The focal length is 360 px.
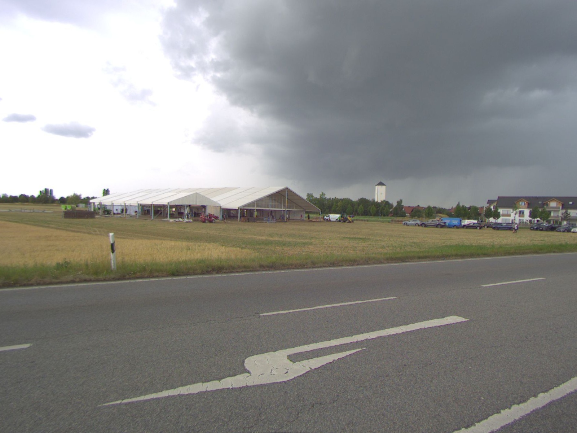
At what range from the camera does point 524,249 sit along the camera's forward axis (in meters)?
19.1

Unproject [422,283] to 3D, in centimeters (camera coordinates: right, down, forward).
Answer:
(310, 150, 825)

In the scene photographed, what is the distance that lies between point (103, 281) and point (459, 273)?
9032mm

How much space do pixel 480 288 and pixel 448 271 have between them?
8.15 feet

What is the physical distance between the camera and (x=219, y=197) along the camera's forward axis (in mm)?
78133

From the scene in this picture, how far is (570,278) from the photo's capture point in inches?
380

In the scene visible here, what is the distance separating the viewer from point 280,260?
1100 centimetres

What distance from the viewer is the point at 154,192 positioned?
70876mm

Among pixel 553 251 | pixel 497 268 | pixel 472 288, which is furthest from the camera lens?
pixel 553 251

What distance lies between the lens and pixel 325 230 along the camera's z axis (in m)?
45.5

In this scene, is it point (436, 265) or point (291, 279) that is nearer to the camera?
point (291, 279)

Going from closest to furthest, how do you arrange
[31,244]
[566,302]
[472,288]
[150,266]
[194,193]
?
[566,302]
[472,288]
[150,266]
[31,244]
[194,193]

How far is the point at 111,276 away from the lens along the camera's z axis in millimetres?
8192

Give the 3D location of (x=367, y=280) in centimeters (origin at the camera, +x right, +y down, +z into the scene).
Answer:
(188, 147, 852)

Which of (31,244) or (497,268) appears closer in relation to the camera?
(497,268)

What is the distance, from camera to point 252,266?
10.3 meters

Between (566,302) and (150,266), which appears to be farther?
(150,266)

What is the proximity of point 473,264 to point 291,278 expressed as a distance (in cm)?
721

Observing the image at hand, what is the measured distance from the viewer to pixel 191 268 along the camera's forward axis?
9.36 meters

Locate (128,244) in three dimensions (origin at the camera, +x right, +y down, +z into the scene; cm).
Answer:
(-719, 118, 1582)

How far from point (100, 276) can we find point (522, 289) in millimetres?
9438

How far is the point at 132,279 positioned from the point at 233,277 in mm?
2259

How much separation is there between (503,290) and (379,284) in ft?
8.74
